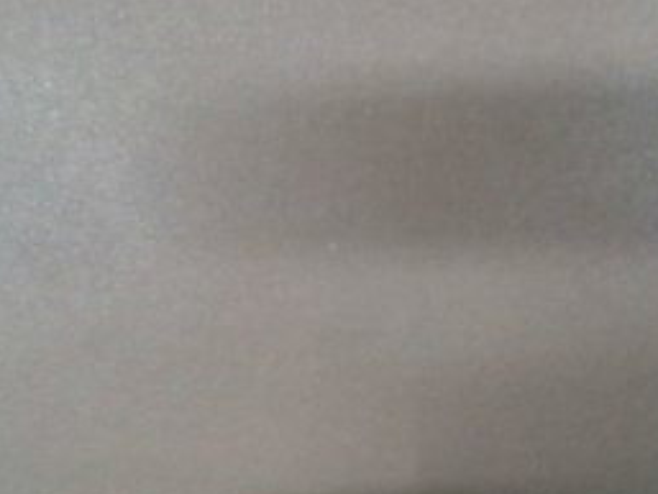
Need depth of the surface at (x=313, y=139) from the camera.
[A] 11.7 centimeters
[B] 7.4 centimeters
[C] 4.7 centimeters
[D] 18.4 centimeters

[D] 18.4 centimeters

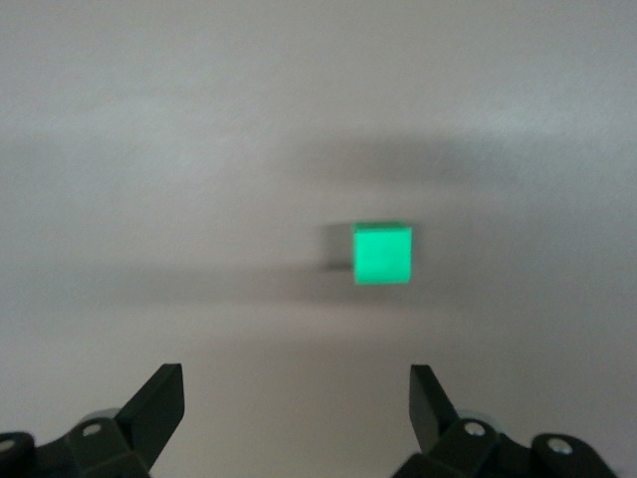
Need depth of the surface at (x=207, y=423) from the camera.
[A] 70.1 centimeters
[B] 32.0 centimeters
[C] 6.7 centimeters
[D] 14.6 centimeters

[B] 32.0 centimeters

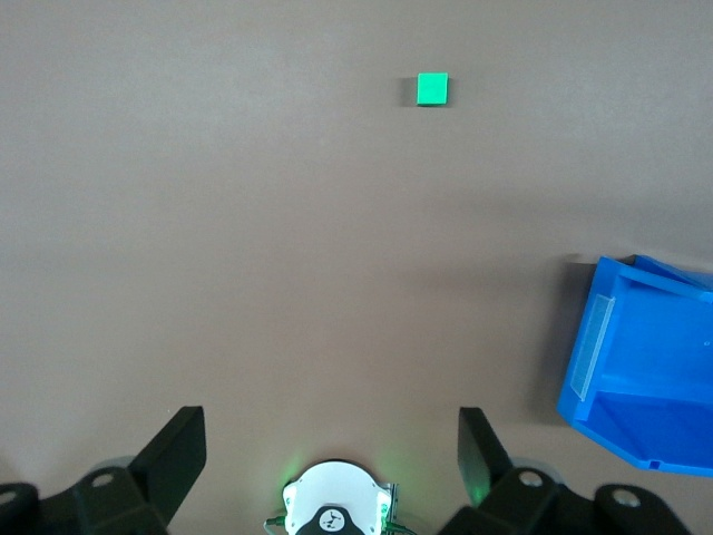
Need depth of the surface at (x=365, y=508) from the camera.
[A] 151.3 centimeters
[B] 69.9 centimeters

[B] 69.9 centimeters

